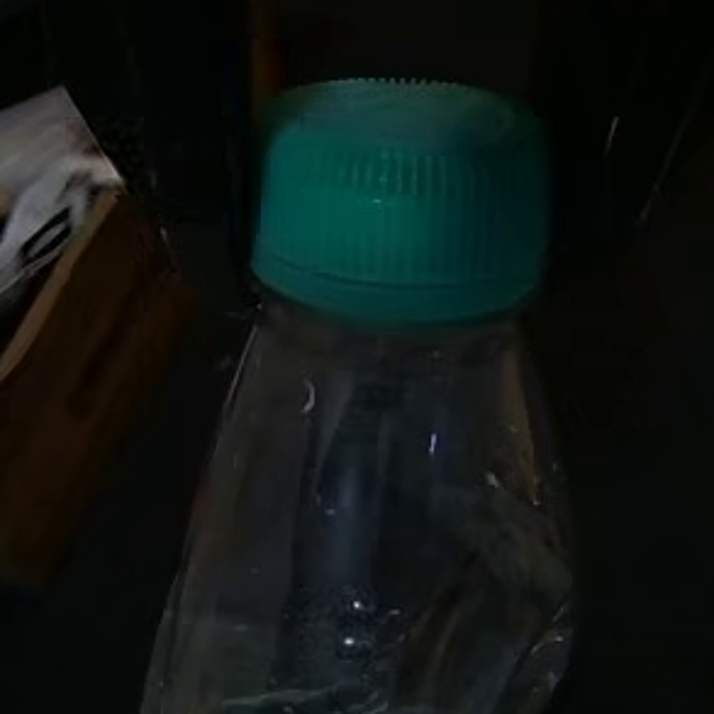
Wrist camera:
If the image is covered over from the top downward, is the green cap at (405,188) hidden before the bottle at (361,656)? Yes
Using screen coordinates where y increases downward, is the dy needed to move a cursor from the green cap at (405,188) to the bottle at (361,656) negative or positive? Positive
